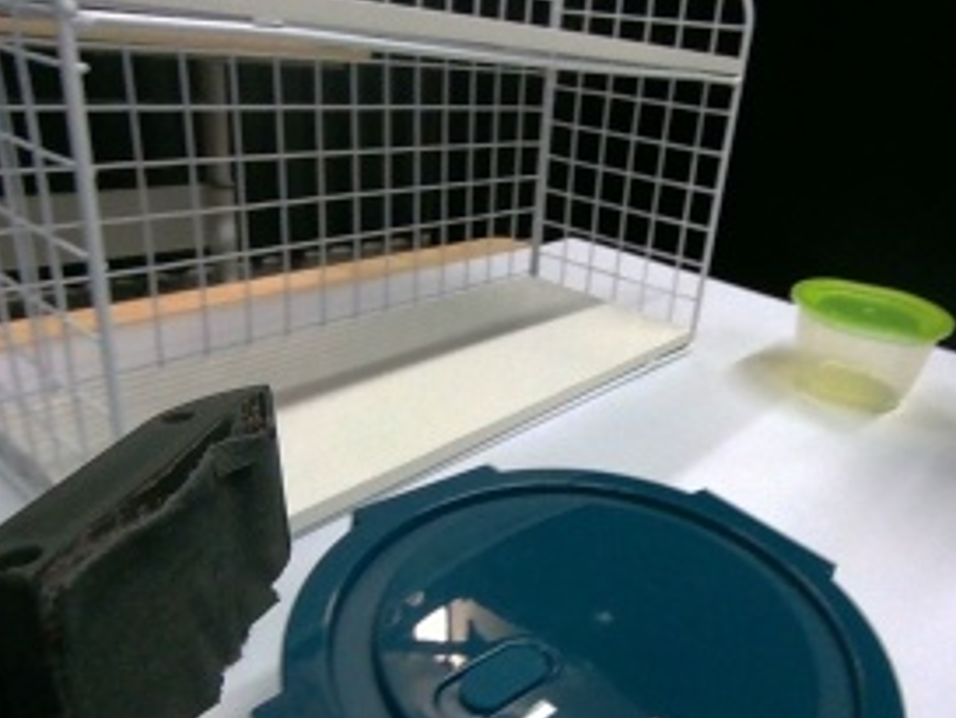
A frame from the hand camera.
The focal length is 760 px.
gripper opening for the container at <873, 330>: 7.9 centimetres
